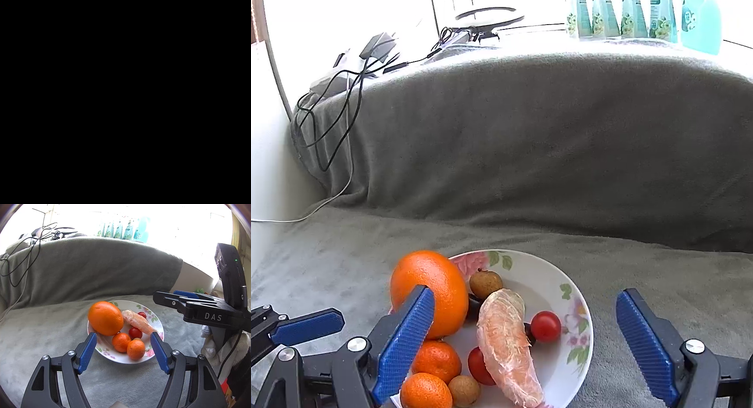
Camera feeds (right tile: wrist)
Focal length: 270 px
Depth to the spot at x=670, y=76, please. I need it in mm. Number only.
178
Taking 400 millimeters as the threshold, is the peeled pomelo segment at x=507, y=349 beyond it from the camera?
No
Compared with the spot at x=684, y=28, is the white floral plate at x=566, y=292 closer to the camera?
Yes
What depth would a depth sensor at the camera report for the spot at x=616, y=405? I need it in mm. Number only.
147
How far back from the lens is the spot at x=676, y=367? I need it in mm. Number only.
56
distance the white floral plate at x=566, y=292 and the peeled pomelo segment at x=507, y=349
I need it in mm. Number only.
76
From where the camera is, is the spot at x=472, y=308 the more distant one compared to the spot at x=453, y=330?
Yes
Range to the spot at x=480, y=191? I need it in mm. Number only.
340
